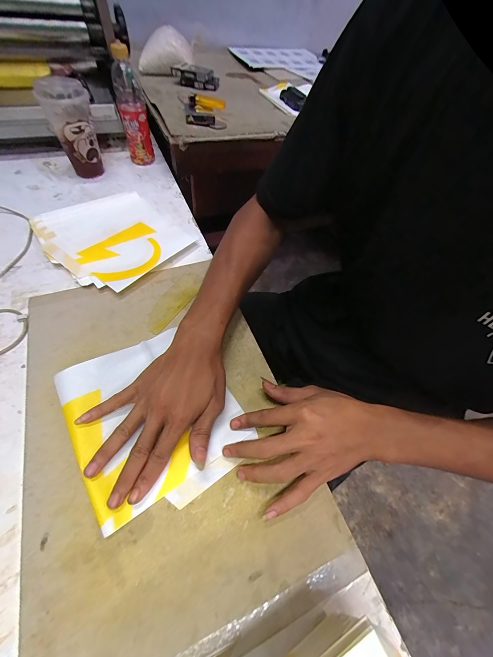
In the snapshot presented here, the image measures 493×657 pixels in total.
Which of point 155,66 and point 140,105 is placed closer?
point 140,105

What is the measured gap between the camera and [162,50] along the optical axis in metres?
0.752

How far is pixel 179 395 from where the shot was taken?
27.3 cm

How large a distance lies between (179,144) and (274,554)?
675mm

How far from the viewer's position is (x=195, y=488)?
0.885ft

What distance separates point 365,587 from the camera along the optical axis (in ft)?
0.793

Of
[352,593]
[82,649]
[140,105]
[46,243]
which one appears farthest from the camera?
[140,105]

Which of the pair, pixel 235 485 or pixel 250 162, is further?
pixel 250 162

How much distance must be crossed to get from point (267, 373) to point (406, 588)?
0.909 m

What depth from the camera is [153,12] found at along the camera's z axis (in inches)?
26.39

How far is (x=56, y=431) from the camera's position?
0.288 metres

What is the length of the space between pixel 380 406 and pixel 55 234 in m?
0.563

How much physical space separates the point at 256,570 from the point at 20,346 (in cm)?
37.7

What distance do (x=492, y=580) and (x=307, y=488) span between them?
1087 millimetres

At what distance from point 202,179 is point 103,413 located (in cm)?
55.4

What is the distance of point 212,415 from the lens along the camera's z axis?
28.4 cm

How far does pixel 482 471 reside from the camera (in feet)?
0.882

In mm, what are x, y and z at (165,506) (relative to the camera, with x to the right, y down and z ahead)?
(-79, 174, 260)

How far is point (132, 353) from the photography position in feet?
1.116

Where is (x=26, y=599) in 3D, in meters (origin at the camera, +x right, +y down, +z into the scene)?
(-0.179, 0.221, 0.217)

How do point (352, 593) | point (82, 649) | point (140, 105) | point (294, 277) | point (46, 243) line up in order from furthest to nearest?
point (294, 277) → point (140, 105) → point (46, 243) → point (352, 593) → point (82, 649)

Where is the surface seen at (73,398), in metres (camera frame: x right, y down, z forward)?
(-0.188, 0.077, 0.290)

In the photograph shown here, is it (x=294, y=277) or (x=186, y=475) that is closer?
(x=186, y=475)
